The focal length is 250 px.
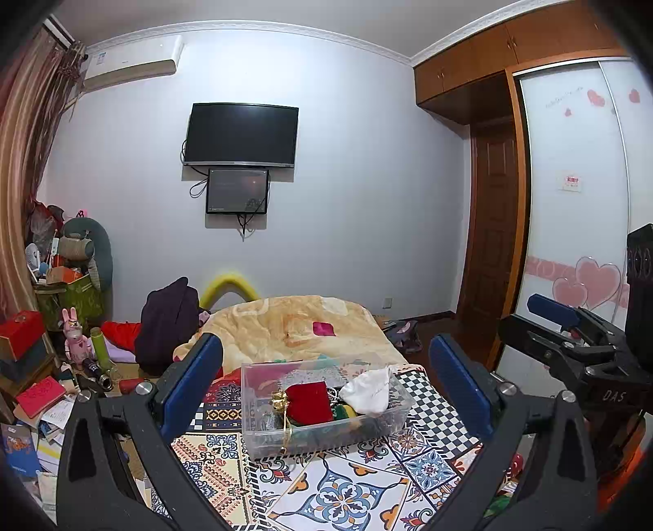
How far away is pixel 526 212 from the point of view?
3.444 ft

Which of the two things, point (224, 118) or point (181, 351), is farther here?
point (224, 118)

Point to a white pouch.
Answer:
(369, 392)

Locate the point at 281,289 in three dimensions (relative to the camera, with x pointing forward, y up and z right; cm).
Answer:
(176.5, -18.5, -32.2)

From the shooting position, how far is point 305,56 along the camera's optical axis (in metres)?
1.430

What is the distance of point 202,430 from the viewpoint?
0.308 meters

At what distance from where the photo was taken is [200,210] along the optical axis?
146.2 cm

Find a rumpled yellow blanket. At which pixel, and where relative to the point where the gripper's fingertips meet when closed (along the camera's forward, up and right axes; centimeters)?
(294, 326), offset (78.4, -20.1, -12.2)

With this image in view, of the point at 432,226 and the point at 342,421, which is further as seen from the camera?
the point at 432,226

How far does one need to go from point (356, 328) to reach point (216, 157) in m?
1.279

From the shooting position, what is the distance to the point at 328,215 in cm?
176.7

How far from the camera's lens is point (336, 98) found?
158.9cm

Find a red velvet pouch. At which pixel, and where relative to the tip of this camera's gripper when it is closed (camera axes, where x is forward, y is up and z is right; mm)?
[308, 402], offset (193, -165, -26)

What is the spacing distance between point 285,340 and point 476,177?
2.274m

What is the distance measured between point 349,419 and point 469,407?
0.914 feet

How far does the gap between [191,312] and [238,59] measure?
67.69 inches

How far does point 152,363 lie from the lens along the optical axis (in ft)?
2.289

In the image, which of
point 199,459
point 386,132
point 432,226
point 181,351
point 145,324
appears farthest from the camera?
point 432,226

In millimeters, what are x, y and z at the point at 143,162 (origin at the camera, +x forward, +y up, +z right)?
(1242, 676, -1226)

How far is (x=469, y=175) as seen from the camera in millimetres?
2107
